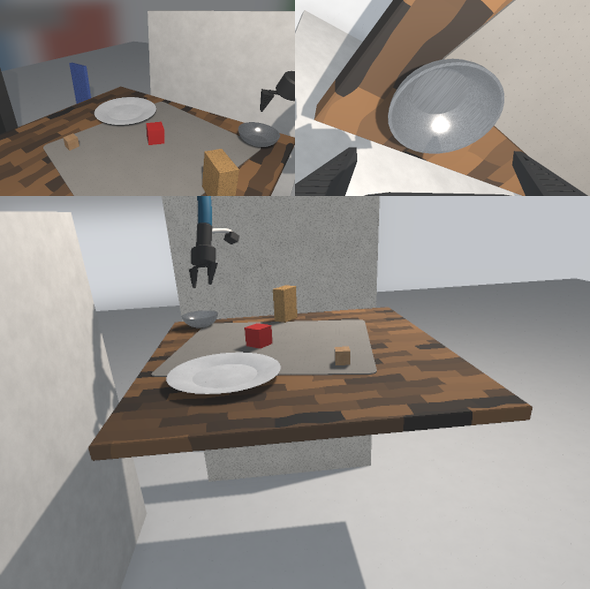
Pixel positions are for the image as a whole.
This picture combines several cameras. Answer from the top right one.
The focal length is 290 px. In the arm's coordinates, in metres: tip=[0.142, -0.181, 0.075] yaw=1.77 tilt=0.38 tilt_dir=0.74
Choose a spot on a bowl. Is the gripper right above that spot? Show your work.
Bowl: pixel (445, 105)
Where the gripper would land: (413, 75)
Gap right in the picture ~ 0.038 m
Gap up in the picture ~ -0.056 m
Picture right, in the arm's axes = (cos(yaw), sin(yaw)) = (cos(1.77), sin(1.77)) = (-0.198, 0.980)
Picture up, in the arm's axes = (-sin(yaw), cos(yaw)) = (-0.980, -0.198)
Move = gap right * picture right + gap up * picture up = 0.038 * (-0.198, 0.980) + (-0.056) * (-0.980, -0.198) = (0.047, 0.048) m
New position = tip + move = (0.142, -0.181) + (0.047, 0.048) = (0.189, -0.133) m
Length of the move = sqrt(0.047**2 + 0.048**2) = 0.067 m
Lined up (within 0.02 m)? 0.067 >= 0.02, so no
